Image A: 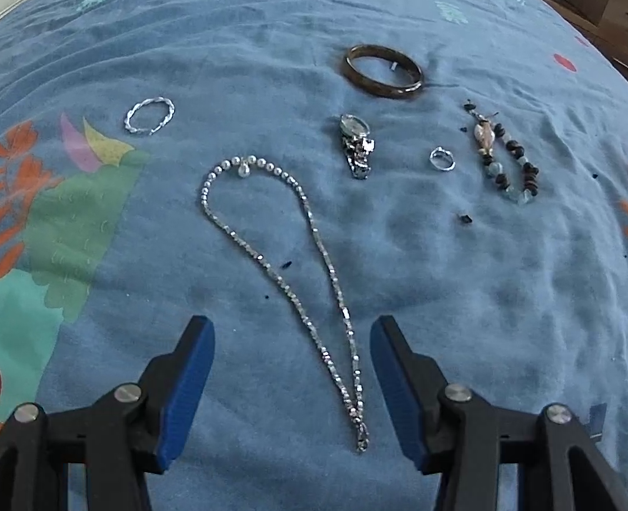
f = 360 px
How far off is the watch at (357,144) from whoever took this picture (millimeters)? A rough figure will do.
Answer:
The watch at (357,144) sits about 239 millimetres away.
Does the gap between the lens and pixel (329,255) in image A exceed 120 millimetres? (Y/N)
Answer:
Y
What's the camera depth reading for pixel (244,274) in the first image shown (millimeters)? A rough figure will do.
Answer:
The camera is 188 millimetres from pixel (244,274) in the first image shown.
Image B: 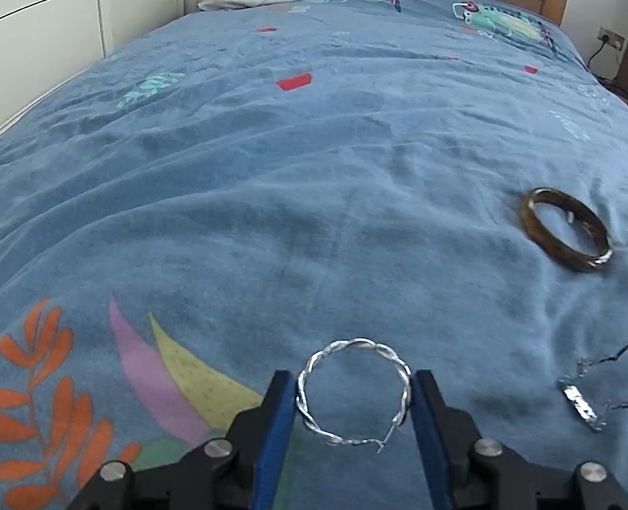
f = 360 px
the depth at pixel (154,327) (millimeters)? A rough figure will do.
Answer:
It's 154 millimetres away.
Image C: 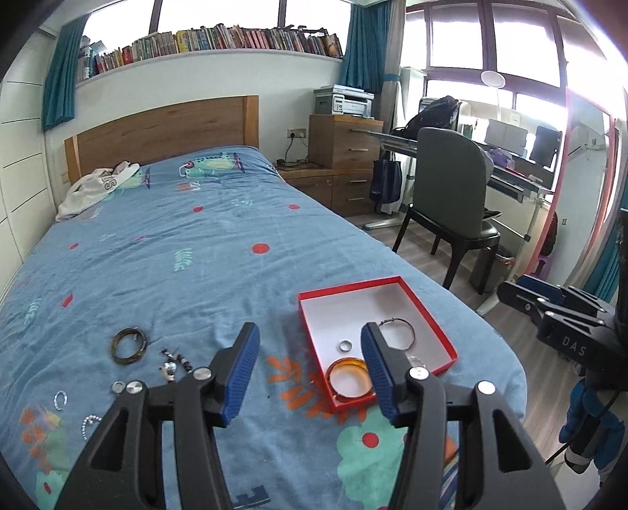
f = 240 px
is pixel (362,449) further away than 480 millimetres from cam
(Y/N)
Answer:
N
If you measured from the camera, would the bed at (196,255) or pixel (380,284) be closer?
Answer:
Pixel (380,284) is nearer the lens.
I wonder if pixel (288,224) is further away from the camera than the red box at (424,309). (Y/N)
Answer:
Y
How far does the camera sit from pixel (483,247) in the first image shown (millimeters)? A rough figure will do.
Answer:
206 millimetres from the camera.
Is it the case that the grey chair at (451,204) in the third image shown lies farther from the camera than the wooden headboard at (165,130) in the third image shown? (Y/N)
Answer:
N
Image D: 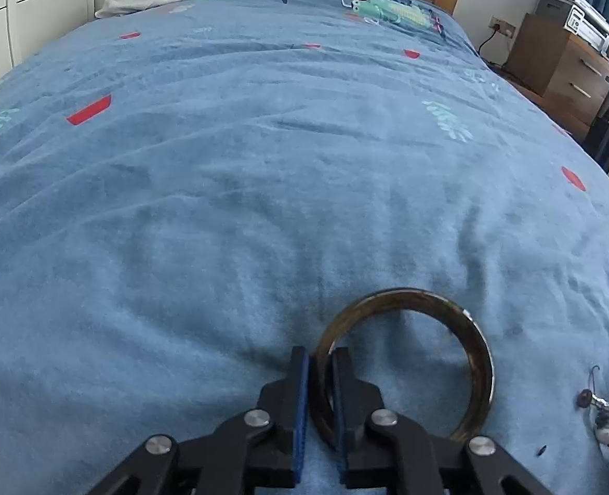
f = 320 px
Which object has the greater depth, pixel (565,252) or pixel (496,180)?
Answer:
Looks like pixel (496,180).
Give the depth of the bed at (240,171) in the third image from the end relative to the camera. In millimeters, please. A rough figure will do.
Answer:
228 millimetres or so.
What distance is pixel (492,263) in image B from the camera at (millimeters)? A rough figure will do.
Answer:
About 178 millimetres from the camera.
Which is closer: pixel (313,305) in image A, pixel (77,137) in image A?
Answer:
That's pixel (313,305) in image A.
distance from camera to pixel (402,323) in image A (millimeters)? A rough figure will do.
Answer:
181 millimetres.
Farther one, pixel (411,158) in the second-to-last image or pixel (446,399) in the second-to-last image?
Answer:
I think pixel (411,158) in the second-to-last image.
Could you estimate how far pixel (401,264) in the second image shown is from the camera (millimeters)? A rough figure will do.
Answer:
I'd estimate 176 millimetres.
